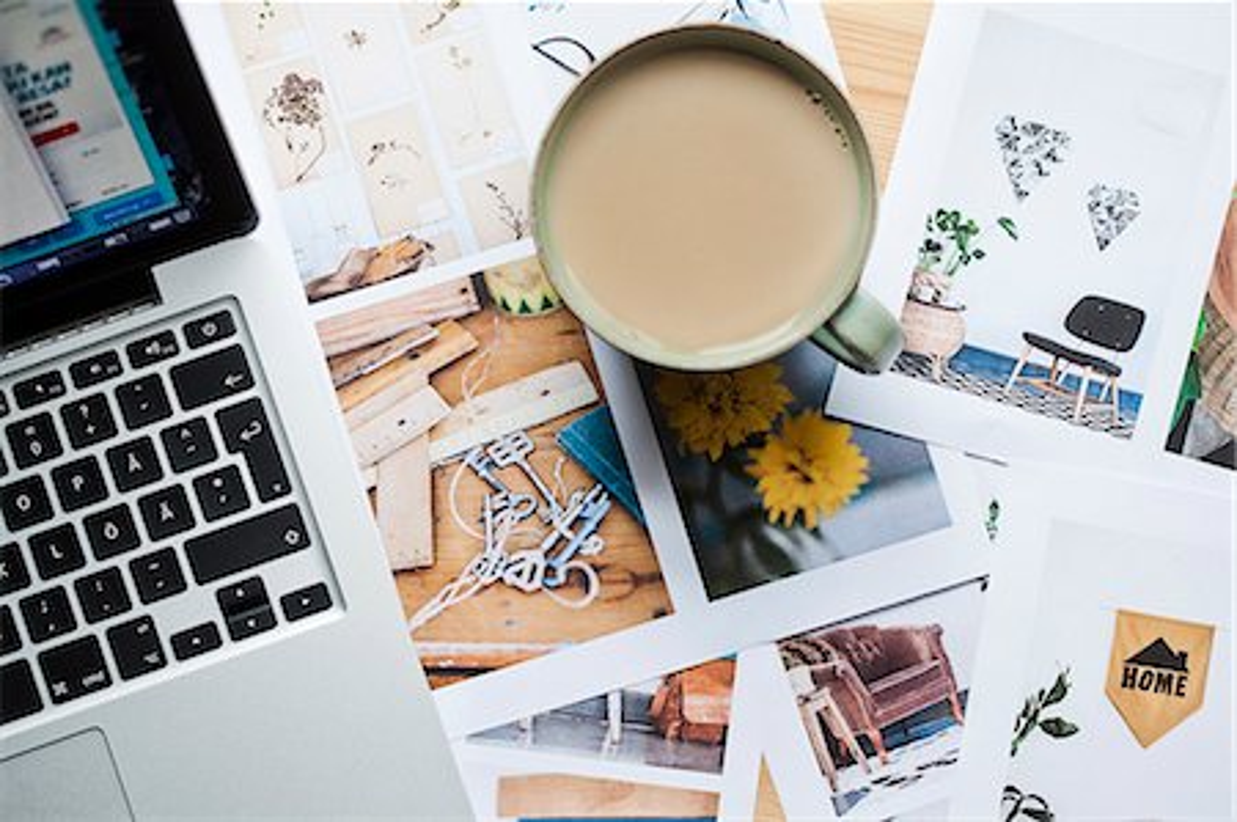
(1) Calculate the distance from the photo of brown sofa at column 867, row 685 to the photo of yellow flower at column 784, row 471.
Solution: ~7.9 centimeters
(2) Say the depth of the photo of wooden planks at column 457, row 408.
Solution: ~70.8 centimeters
(3) Could you estimate how far the printed photograph at column 1054, row 226 is from the camera?
Solution: ~71.0 centimeters
(4) For the log: distance between the photo of wooden planks at column 457, row 408 and the printed photograph at column 1054, row 226?
Solution: ~21.0 centimeters
(5) Estimate the distance between the camera and the photo of brown sofa at column 867, row 685.
Solution: ~71.5 centimeters
(6) Would you say the photo of yellow flower at column 784, row 471 lies more than 40 centimeters from where the camera is?
Solution: yes
(7) The point at column 545, row 4 nearer to the lens than the point at column 17, row 1?
Solution: no
(8) In this picture, how far from the camera is the point at column 922, row 100?
Solution: ~70.6 centimeters
